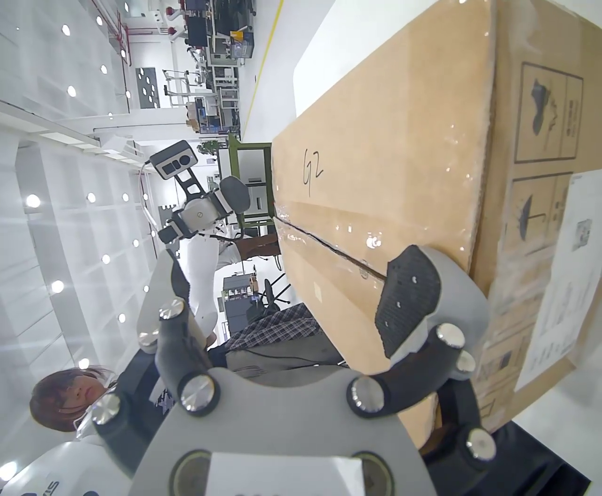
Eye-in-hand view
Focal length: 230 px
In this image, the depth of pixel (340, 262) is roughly 20cm.
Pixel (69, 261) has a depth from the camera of 521cm.
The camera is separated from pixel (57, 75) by 427cm.
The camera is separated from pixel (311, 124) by 21cm.
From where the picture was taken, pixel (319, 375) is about 74cm away.
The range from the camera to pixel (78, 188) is 553cm.
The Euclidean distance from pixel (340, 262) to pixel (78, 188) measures 782cm.
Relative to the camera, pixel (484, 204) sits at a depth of 8cm.
